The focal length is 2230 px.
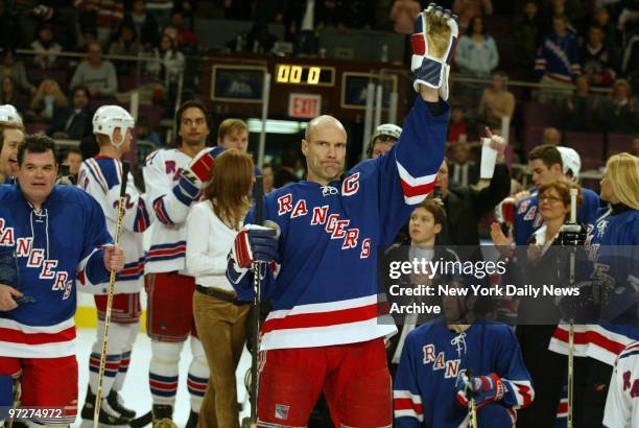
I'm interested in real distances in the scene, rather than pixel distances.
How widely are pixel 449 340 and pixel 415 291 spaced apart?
283mm

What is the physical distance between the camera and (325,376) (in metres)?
7.31

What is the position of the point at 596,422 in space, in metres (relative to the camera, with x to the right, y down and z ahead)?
(1.16, 0.87, 9.33)

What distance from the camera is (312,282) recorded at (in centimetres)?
724

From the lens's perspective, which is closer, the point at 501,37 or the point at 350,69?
the point at 350,69

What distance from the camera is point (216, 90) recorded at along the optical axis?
51.7ft

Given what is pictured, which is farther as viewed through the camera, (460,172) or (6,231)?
(460,172)

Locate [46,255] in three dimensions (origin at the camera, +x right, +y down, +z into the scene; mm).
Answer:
(-995, 150, 8132)

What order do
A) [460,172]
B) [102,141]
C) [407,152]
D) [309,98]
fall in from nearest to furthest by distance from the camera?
[407,152] → [102,141] → [460,172] → [309,98]

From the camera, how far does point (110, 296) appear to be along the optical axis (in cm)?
896

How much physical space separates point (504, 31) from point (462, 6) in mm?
1545

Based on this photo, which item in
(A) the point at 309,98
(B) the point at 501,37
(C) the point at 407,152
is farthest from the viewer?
(B) the point at 501,37

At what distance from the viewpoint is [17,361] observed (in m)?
8.05

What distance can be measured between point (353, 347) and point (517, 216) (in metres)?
4.13

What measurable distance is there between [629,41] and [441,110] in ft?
53.8

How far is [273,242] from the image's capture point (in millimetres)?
7010

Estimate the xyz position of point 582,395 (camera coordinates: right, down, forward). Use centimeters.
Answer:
(113, 78, 957)

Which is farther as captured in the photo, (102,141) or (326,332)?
(102,141)

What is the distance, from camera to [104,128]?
10.8m

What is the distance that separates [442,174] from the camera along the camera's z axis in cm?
1035

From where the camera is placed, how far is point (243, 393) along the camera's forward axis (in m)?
12.3

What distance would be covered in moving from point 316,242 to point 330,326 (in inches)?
10.9

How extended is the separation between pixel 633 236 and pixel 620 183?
0.78 ft
